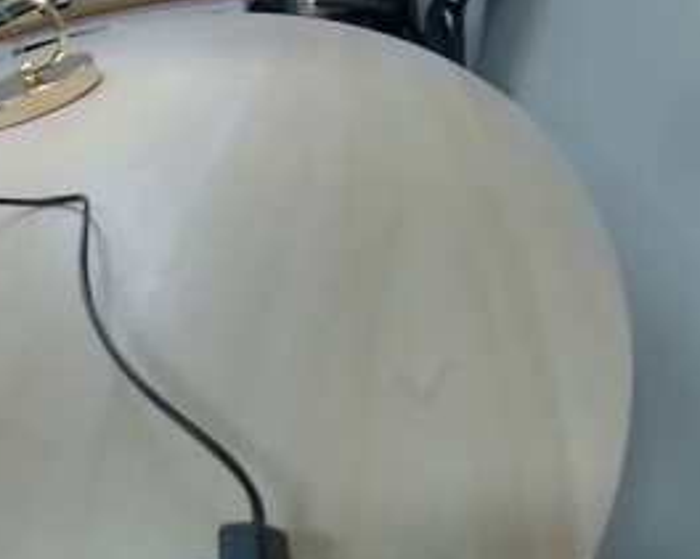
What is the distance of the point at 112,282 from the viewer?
0.18 meters

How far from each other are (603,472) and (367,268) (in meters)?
0.13

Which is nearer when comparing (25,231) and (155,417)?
(155,417)

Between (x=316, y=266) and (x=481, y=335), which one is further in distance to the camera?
(x=316, y=266)

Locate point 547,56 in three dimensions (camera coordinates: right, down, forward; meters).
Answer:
(0.496, -0.563, 0.975)

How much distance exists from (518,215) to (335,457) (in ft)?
0.60

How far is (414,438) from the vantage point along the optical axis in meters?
0.14

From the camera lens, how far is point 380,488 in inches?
4.79

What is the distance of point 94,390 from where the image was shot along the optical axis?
0.441ft

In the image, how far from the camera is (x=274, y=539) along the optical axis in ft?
0.30

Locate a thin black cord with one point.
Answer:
(94, 316)

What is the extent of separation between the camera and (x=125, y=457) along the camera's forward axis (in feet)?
0.38

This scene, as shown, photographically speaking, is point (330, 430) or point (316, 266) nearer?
point (330, 430)

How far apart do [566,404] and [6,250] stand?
30.5 cm

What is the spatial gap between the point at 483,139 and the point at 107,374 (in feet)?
0.98

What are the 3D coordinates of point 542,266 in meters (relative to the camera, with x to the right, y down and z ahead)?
(0.100, -0.010, 0.212)

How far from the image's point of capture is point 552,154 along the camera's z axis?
310 millimetres

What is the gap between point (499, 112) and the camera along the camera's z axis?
35.6 cm
